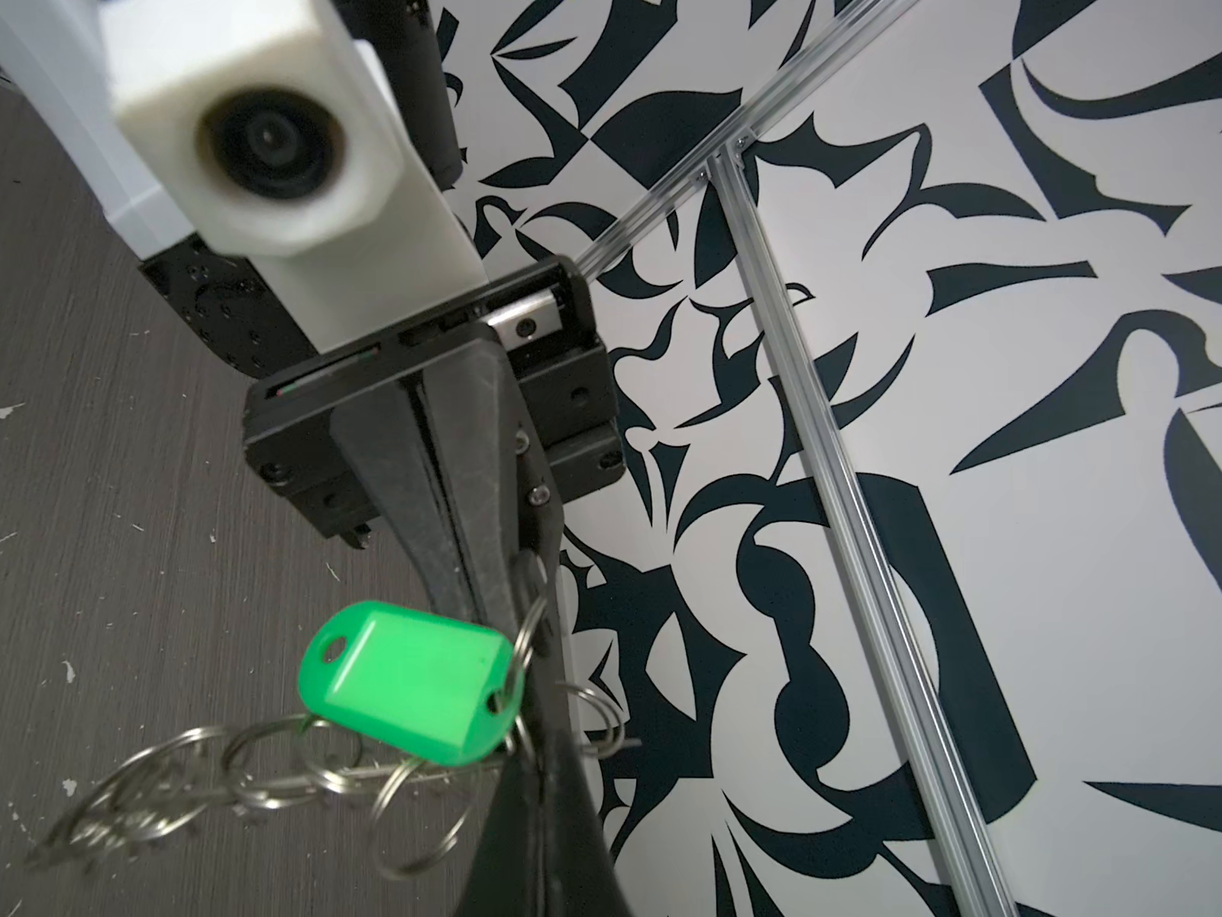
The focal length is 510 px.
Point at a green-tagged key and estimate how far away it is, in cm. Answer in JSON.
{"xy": [402, 673], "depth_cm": 8.8}
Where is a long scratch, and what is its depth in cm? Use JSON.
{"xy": [5, 539], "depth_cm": 39.6}
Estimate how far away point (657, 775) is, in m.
0.631
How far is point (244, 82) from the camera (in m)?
0.070
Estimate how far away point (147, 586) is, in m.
0.443
